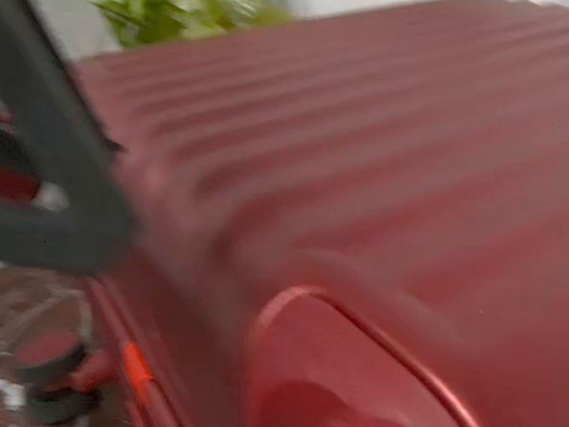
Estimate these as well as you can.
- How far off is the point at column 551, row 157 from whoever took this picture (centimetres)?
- 17 cm
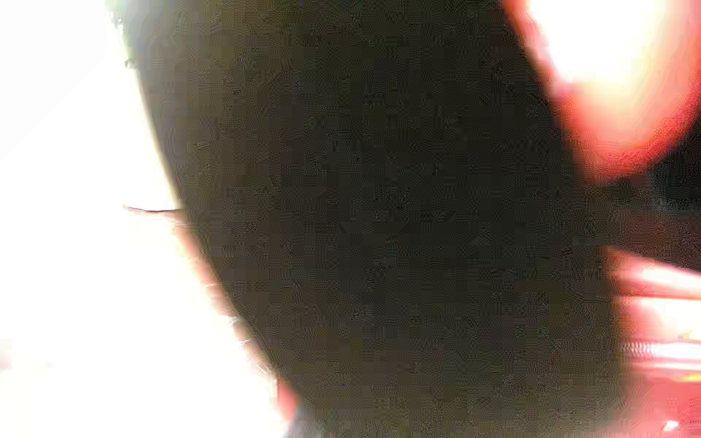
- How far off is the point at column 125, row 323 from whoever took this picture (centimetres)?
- 22 cm
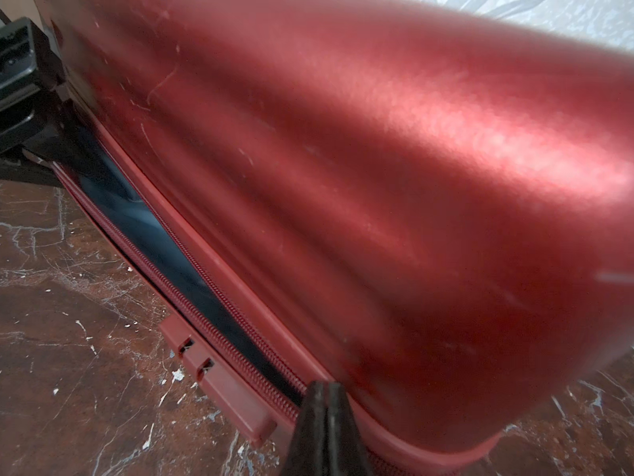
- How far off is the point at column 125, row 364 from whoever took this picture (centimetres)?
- 23 cm
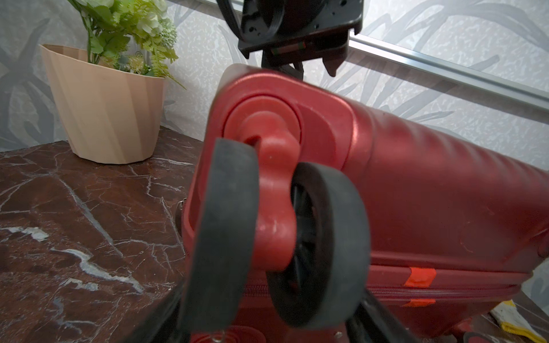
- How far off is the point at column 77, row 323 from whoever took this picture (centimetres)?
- 18 cm
